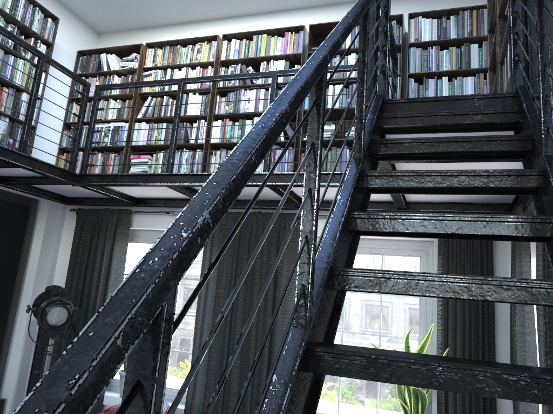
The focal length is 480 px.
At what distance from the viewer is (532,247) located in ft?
11.1

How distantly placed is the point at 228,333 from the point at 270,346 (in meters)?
0.39

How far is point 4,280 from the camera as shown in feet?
15.2

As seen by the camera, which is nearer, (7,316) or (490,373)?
(490,373)

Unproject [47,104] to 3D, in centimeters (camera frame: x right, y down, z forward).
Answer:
(-239, -87, 500)

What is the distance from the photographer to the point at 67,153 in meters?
5.24

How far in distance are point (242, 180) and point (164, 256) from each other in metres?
0.19

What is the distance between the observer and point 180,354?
4566mm

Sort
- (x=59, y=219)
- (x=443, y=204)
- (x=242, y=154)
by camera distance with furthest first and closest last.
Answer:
(x=59, y=219)
(x=443, y=204)
(x=242, y=154)

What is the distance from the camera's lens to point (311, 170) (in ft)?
3.42

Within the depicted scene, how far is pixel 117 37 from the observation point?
563cm

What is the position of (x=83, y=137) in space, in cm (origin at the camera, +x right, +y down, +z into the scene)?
(-203, -53, 506)

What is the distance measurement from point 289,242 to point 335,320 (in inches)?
118

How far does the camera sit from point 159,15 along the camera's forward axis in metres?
5.23

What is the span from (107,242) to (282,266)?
1.89 meters

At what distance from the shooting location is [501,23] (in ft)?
8.86

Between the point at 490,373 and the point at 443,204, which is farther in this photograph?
the point at 443,204

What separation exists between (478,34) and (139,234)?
3726 mm

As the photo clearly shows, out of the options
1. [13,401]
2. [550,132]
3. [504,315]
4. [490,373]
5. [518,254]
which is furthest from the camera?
[13,401]

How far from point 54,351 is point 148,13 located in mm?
3637

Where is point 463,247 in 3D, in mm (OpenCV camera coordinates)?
(1470, 468, 3771)

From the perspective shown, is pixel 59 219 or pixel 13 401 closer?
pixel 13 401

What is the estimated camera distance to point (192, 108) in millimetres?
4716
